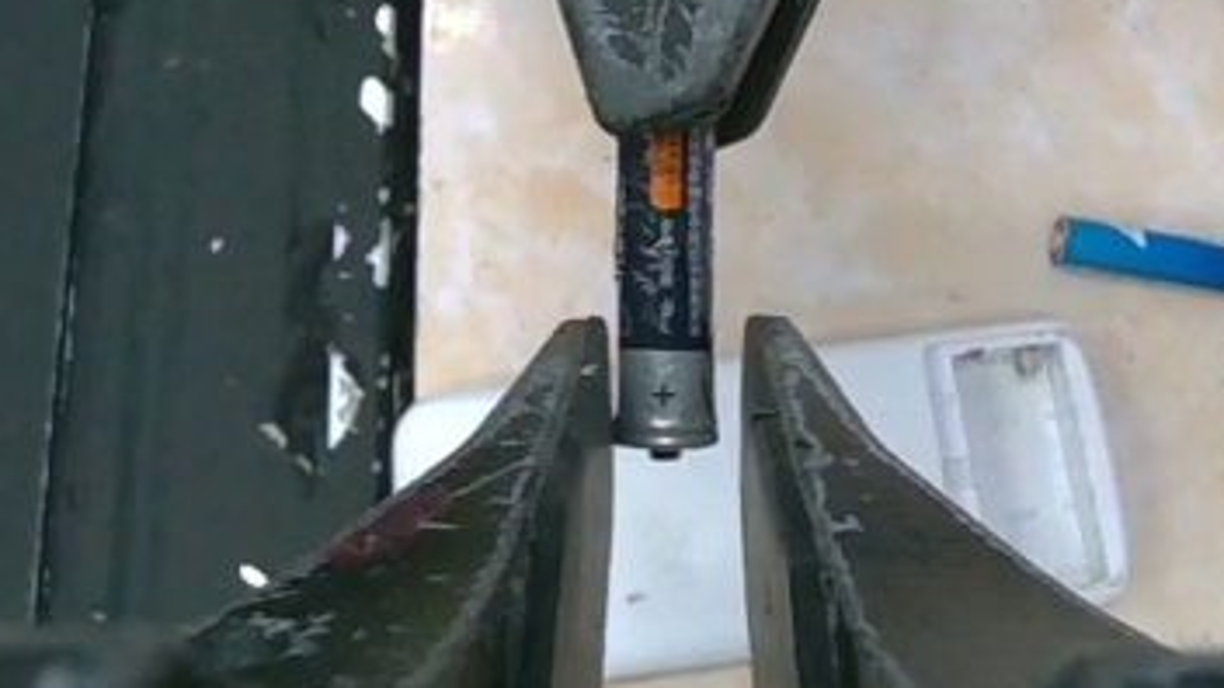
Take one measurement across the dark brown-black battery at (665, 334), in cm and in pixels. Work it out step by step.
Real span ≈ 3.0 cm
Endpoints: (665, 130), (665, 453)
Span in pixels = 453 - 130 = 323 px
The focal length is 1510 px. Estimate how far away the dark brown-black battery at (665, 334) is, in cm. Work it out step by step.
Distance from the camera = focal length · real span / span in pixels = 1510 · 3.0 / 323 = 14.0 cm
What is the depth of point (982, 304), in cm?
30.6
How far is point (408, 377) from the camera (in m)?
0.294
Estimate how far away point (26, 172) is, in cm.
29.4
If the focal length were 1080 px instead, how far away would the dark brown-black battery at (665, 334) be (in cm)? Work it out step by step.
Distance from the camera = focal length · real span / span in pixels = 1080 · 3.0 / 323 = 10.0 cm
